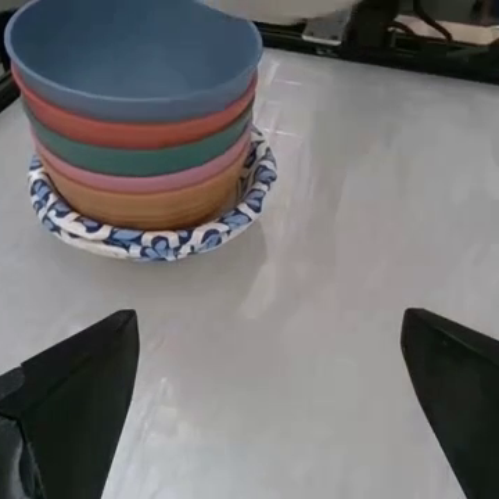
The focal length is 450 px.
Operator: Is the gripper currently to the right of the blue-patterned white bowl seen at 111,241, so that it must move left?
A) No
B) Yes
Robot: B) Yes
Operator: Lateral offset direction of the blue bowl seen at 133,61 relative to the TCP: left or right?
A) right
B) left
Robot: B) left
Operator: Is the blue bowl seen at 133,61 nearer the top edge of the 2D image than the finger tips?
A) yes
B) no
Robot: A) yes
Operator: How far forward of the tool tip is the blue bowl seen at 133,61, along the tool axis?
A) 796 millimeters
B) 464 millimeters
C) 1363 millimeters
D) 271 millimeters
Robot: D) 271 millimeters
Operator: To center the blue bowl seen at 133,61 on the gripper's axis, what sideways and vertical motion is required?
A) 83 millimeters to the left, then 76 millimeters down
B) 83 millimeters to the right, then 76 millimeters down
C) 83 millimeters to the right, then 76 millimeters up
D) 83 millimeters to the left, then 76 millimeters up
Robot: D) 83 millimeters to the left, then 76 millimeters up
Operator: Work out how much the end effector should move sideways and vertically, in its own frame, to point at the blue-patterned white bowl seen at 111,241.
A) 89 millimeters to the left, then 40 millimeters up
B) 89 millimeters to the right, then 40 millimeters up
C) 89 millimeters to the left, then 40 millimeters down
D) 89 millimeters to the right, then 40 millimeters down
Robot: C) 89 millimeters to the left, then 40 millimeters down
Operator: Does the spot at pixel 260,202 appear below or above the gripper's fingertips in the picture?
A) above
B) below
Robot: A) above
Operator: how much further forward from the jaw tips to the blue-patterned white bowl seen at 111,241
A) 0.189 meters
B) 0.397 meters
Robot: A) 0.189 meters
